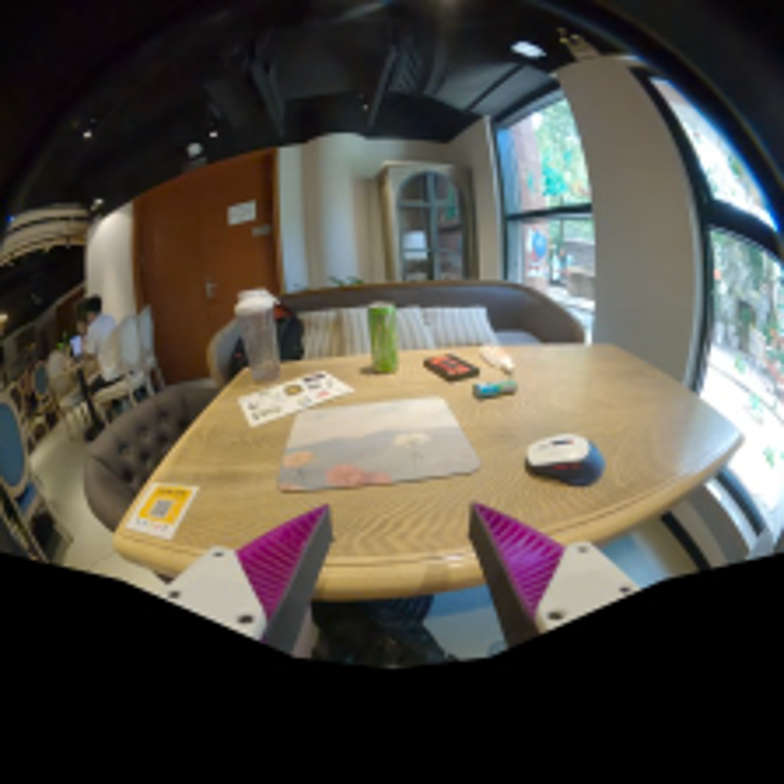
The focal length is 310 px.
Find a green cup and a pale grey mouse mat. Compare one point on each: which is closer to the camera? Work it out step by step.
Green cup: at (383, 337), depth ≈ 64.5 cm
Pale grey mouse mat: at (379, 442), depth ≈ 43.4 cm
Comparison: 43.4 < 64.5
Closer: pale grey mouse mat
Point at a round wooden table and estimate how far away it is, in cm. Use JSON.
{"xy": [421, 519], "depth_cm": 29.8}
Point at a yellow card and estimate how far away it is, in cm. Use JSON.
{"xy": [162, 512], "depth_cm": 29.3}
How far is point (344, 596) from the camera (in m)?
0.228
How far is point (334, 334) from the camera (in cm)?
148.7
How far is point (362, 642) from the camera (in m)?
0.608
